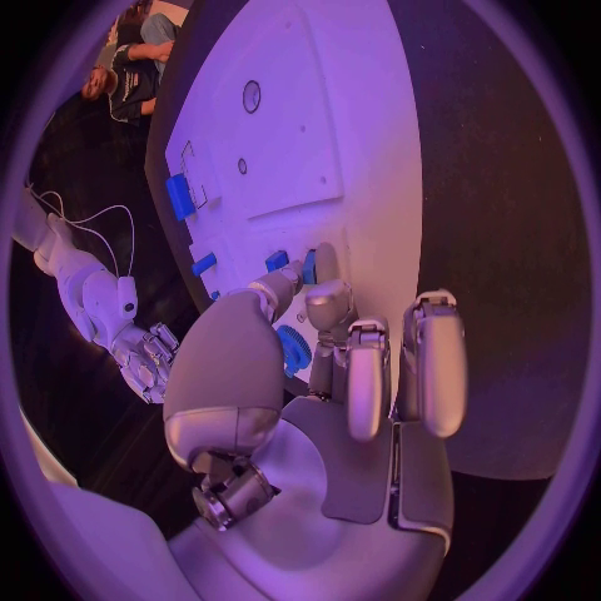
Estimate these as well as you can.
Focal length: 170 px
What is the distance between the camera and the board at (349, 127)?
About 8.0 cm.

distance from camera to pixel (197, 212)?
About 24.3 cm.

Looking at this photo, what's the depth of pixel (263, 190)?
About 13.6 cm.

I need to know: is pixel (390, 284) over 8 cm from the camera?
Yes.

